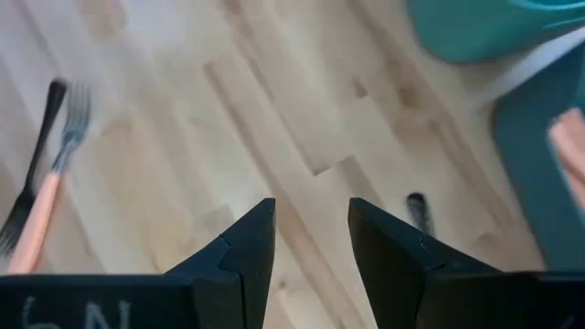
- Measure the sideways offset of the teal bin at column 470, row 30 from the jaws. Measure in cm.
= 12.7 to the right
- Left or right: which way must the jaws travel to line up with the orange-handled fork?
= left
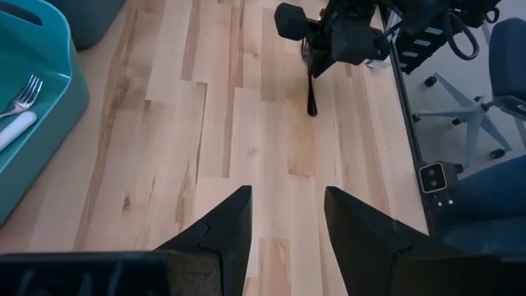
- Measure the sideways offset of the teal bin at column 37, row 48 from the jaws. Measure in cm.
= 31.4 to the left
